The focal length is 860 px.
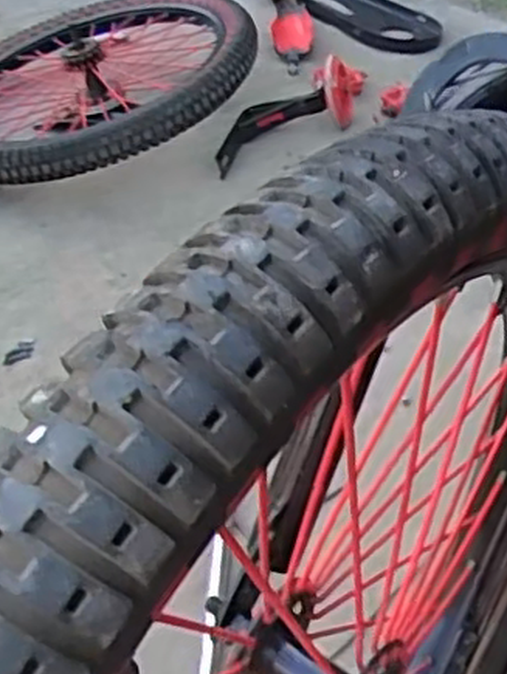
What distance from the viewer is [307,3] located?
1.633 m

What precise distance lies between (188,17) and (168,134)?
356 mm

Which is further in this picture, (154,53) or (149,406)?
(154,53)

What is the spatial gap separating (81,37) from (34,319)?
26.11 inches

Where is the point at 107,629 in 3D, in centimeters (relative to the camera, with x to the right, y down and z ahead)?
(-2.8, 5.7, 17.6)

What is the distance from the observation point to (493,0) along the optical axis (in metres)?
1.736

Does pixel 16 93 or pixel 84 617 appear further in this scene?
pixel 16 93

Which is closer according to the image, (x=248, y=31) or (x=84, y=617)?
(x=84, y=617)

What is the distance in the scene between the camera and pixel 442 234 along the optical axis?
0.752ft

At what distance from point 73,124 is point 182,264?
3.759ft

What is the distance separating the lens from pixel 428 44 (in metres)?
1.529

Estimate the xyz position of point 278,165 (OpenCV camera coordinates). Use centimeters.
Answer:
(3.7, -26.0, 129.2)

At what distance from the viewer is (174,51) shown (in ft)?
4.189

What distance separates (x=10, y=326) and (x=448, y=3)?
1.192 meters

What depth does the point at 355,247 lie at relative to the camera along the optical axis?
0.695ft

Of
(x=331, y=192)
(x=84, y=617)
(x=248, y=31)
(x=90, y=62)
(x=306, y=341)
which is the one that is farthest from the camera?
(x=90, y=62)

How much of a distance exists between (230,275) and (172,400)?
35mm

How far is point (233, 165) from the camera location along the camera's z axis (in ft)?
4.061

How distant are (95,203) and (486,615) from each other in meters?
0.888

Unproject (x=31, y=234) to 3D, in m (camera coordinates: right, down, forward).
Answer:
(-0.279, -0.130, 1.096)

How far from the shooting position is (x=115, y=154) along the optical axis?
109.2 centimetres

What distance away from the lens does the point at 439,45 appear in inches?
60.76

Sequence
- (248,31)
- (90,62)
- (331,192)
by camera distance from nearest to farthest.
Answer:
(331,192) < (248,31) < (90,62)
